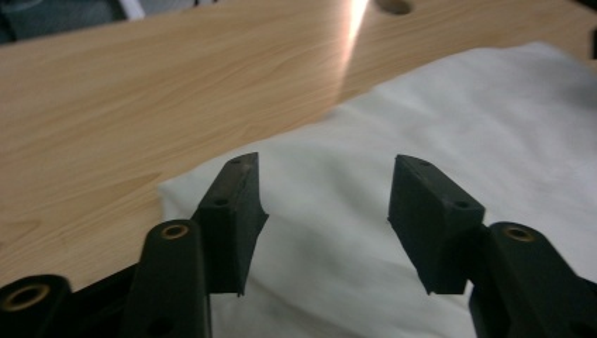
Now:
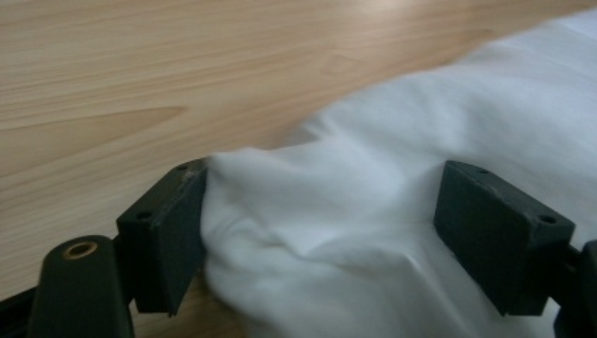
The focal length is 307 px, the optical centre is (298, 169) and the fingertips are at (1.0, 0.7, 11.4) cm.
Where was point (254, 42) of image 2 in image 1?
[199, 128]
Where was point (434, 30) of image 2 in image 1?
[318, 97]
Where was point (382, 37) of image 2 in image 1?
[281, 108]
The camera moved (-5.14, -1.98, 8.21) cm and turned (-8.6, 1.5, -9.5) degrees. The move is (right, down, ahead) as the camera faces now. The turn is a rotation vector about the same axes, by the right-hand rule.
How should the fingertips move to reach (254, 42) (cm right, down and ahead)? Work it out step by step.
Same point in image 1: (199, 128)
Lens distortion: small
With the camera's turn undone = (199, 128) rotated by (8.6, -1.5, 9.5) degrees = (199, 62)
Shift in x = 199 − 254 = -55 px
Pixels from centre = 199 − 298 = -99 px
Depth = (focal length × move right − pixels from centre × move ahead) / shift = (307 × (-5.14) − (-99) × 8.21) / (-55) = (-1577.98 − (-812.79)) / (-55) = -765.19 / (-55) = 13.9 cm
Right of the camera = (x − centre x) × depth / focal length = (254 − 298) × 13.9 / 307 = -2.0 cm
Down from the camera = (y − centre y) × depth / focal length = (42 − 169) × 13.9 / 307 = -5.8 cm
Offset = (right, down, depth) − fingertips = (-2.0, -5.8, 13.9) − (1.0, 0.7, 11.4) = (-3.0, -6.5, 2.5) cm
If I closed now, would that point be between the fingertips? no
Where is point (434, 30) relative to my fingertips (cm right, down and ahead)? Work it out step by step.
Same point in image 1: (318, 97)
Lens distortion: small
With the camera's turn undone = (318, 97) rotated by (8.6, -1.5, 9.5) degrees = (327, 51)
Shift in x = 327 − 434 = -107 px
Pixels from centre = 327 − 298 = 29 px
Depth = (focal length × move right − pixels from centre × move ahead) / shift = (307 × (-5.14) − 29 × 8.21) / (-107) = (-1577.98 − 238.09) / (-107) = -1816.07 / (-107) = 17.0 cm
Right of the camera = (x − centre x) × depth / focal length = (434 − 298) × 17.0 / 307 = 7.5 cm
Down from the camera = (y − centre y) × depth / focal length = (30 − 169) × 17.0 / 307 = -7.7 cm
Offset = (right, down, depth) − fingertips = (7.5, -7.7, 17.0) − (1.0, 0.7, 11.4) = (6.5, -8.4, 5.6) cm
If I closed now, would that point be between the fingertips? no
